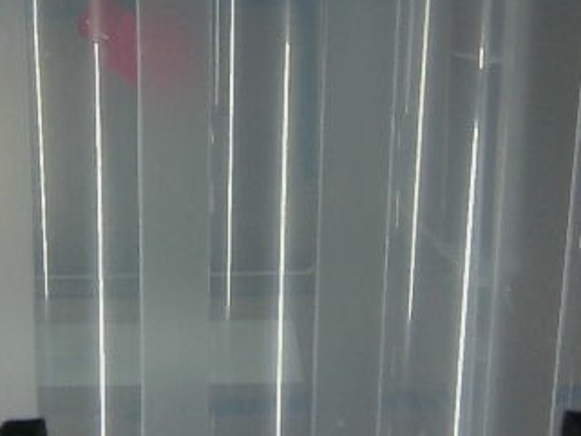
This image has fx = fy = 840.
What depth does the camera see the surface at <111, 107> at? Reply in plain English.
About 0.278 m.

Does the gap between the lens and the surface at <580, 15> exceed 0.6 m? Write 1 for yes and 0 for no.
0

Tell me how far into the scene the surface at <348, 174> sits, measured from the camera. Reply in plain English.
0.289 m or so.

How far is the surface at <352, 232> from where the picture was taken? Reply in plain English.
It's about 0.295 m away.

